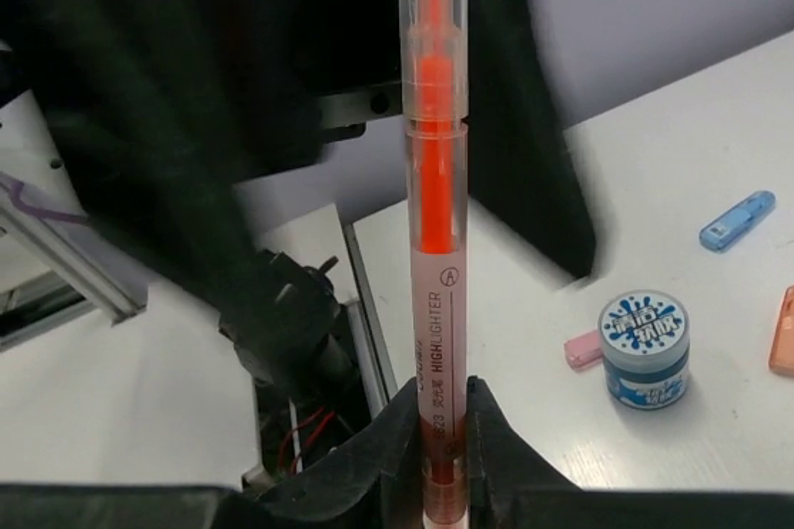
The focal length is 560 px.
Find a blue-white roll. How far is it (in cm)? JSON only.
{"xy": [645, 324], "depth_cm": 39.8}
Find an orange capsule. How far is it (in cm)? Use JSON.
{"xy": [790, 355], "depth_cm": 41.2}
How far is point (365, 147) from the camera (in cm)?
69.7
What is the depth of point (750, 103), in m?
0.630
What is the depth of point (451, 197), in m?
0.090
